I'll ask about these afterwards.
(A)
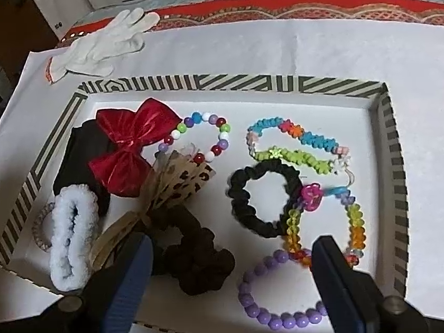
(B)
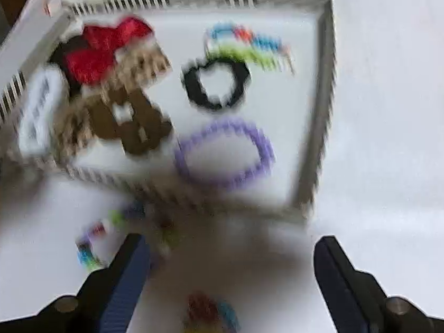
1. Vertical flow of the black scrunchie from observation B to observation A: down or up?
Down.
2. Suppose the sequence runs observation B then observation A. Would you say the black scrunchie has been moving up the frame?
No.
